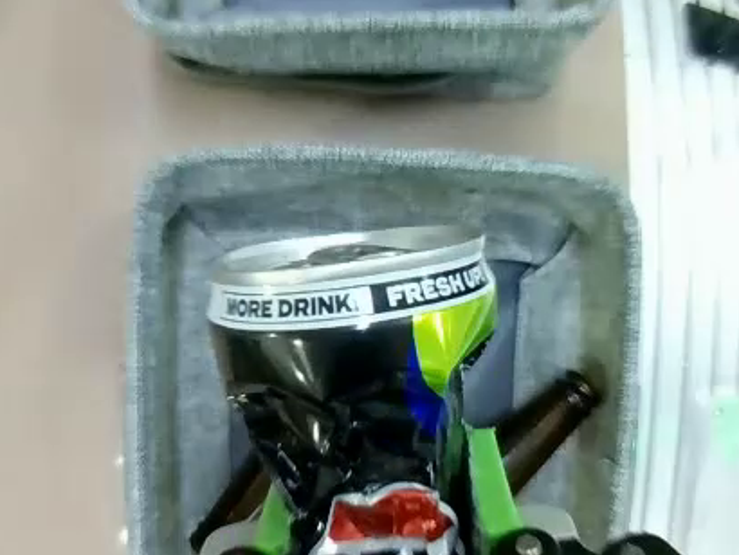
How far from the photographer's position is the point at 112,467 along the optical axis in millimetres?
334

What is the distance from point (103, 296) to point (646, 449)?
16.79 inches

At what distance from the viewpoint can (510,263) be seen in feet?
1.146

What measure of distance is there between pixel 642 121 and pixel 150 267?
1.377ft

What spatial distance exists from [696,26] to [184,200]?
48.5 centimetres

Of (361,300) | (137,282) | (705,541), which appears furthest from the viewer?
(705,541)

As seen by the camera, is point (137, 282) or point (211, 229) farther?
point (211, 229)

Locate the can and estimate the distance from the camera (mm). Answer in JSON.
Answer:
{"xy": [359, 426], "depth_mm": 113}

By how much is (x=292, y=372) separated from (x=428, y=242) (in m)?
0.033

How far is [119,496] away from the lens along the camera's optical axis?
33.4 centimetres

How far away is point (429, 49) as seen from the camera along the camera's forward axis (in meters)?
0.281

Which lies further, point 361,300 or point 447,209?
point 447,209

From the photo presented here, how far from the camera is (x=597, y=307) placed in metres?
0.321

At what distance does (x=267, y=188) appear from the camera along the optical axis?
0.298 metres

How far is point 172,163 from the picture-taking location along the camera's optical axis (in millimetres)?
261

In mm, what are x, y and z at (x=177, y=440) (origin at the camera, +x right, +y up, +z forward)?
(-101, -85, 327)

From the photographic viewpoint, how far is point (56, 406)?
0.332 metres

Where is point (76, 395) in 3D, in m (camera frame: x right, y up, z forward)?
(-0.162, -0.064, 0.333)
